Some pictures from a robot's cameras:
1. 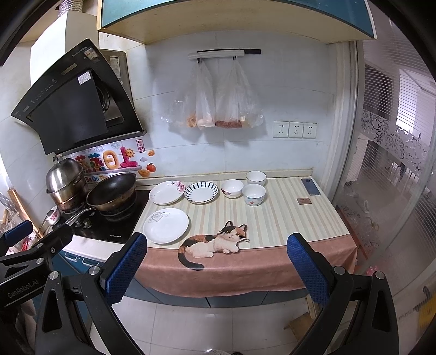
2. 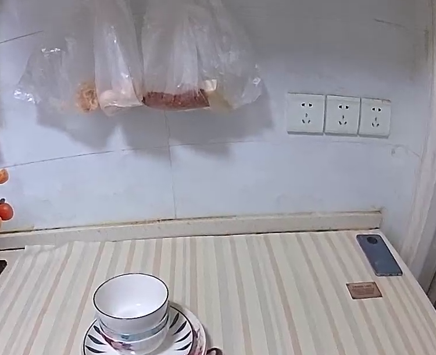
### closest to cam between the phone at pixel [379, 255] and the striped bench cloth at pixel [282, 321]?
the striped bench cloth

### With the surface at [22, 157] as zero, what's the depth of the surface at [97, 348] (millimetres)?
-265 mm

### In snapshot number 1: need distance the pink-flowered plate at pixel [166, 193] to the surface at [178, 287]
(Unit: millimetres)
545 mm

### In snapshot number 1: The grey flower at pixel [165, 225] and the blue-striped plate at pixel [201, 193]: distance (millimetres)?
287 mm

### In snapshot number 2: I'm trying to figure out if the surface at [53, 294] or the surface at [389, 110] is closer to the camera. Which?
the surface at [53, 294]

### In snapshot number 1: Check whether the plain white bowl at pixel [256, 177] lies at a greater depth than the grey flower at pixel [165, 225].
yes

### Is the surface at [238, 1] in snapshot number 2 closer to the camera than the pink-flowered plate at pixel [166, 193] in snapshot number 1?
yes

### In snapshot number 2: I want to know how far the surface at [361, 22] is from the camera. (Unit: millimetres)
742 mm

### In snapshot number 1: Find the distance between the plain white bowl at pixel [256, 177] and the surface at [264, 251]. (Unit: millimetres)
444 mm

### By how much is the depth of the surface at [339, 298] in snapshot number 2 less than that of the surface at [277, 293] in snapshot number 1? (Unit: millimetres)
119 mm

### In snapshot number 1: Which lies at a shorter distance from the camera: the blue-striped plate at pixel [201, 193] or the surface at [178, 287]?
the surface at [178, 287]

